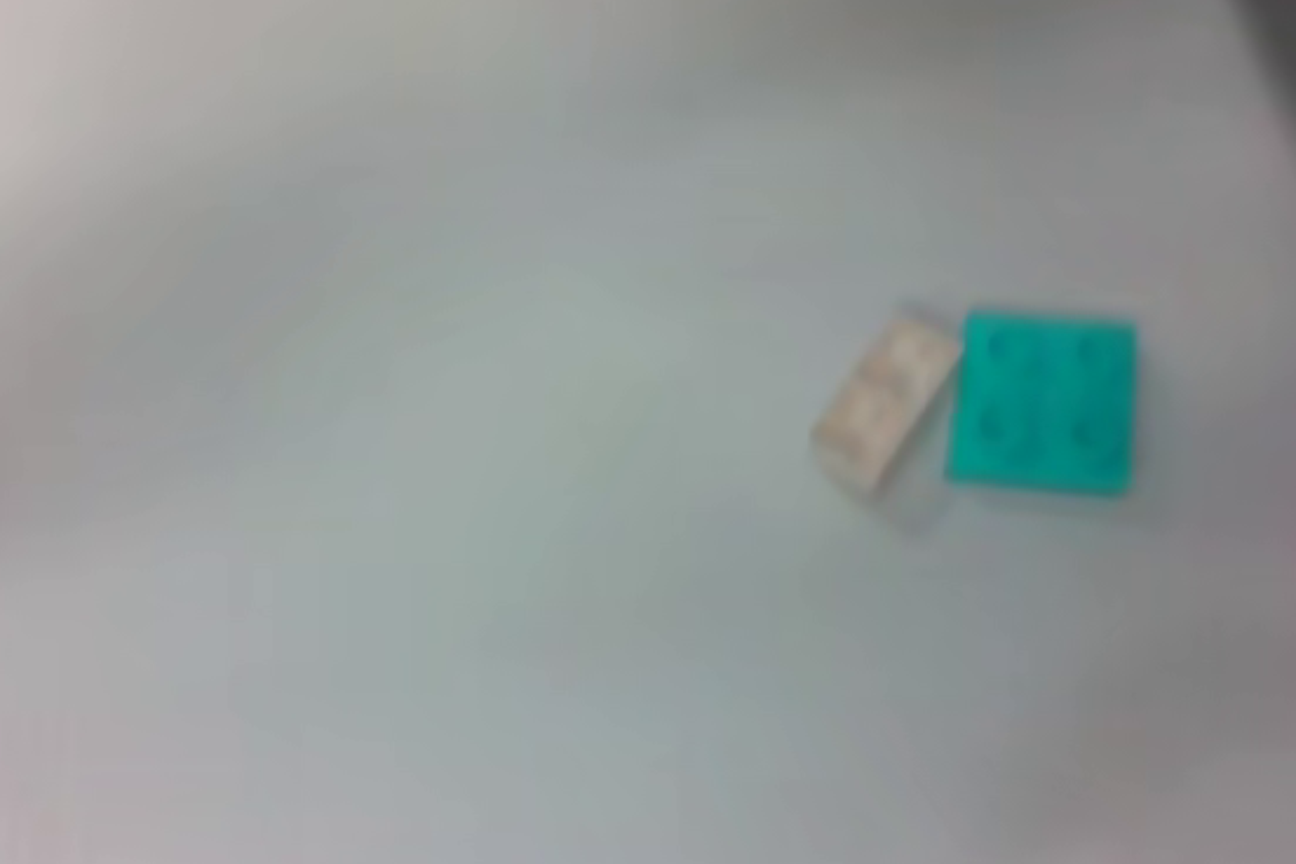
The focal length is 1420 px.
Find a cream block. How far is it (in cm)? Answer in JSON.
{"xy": [883, 402], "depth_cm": 27.4}
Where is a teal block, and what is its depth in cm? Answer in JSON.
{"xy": [1045, 402], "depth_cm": 26.7}
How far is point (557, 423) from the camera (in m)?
0.287
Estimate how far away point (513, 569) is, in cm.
28.1
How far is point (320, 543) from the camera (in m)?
0.287
